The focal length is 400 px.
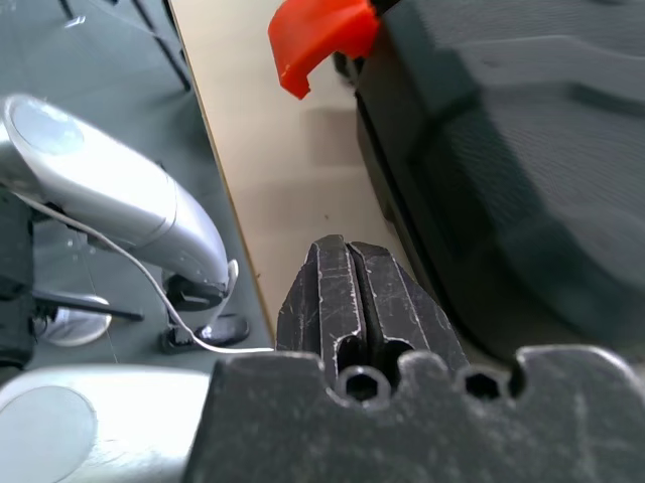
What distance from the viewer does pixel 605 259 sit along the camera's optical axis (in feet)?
0.280

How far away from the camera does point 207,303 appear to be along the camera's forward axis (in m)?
0.589

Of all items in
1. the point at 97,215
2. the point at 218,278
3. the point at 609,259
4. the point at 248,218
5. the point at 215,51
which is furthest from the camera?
the point at 218,278

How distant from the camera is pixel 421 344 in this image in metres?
0.061

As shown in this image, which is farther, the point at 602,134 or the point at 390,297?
the point at 602,134

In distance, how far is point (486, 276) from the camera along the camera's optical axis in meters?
0.103

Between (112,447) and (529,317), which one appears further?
(112,447)

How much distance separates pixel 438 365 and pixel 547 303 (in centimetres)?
5.3

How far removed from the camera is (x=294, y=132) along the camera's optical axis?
181 millimetres

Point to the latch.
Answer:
(317, 36)

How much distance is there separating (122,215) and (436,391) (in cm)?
39.0

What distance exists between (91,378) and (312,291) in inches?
10.21

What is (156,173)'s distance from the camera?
41.7cm

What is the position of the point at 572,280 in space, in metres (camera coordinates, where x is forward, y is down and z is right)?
(0.088, 0.009, 0.056)

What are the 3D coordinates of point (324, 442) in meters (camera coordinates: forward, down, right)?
(0.042, 0.022, 0.000)

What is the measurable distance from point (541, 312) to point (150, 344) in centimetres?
91.5

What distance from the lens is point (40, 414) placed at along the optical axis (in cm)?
22.9

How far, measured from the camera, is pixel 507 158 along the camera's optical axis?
0.098m
